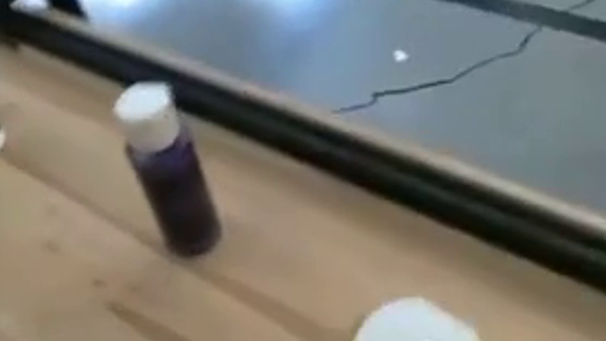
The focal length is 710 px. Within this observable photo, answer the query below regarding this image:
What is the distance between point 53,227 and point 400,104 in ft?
4.772

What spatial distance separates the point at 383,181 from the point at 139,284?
5.84 inches

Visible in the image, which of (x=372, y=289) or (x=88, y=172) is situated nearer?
(x=372, y=289)

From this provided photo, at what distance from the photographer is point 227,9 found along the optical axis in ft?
7.392

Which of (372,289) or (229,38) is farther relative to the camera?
(229,38)

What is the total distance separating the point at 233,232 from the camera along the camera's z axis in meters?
0.408

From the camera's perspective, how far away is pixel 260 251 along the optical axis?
396 millimetres

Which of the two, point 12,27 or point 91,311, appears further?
point 12,27

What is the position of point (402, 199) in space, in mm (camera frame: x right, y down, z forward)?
(54, 17, 404)

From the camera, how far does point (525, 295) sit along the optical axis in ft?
1.168

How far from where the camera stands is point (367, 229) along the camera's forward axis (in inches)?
15.66

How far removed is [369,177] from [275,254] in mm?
70

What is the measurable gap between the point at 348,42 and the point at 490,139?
542 mm

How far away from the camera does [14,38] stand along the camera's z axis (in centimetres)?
58.7

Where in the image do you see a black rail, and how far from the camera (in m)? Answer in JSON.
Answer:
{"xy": [451, 183], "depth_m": 0.395}

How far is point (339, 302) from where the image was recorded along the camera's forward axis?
1.201 feet

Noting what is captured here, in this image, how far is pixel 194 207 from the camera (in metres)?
0.376

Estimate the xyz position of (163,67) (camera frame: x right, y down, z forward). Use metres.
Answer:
(-0.099, -0.072, 0.504)
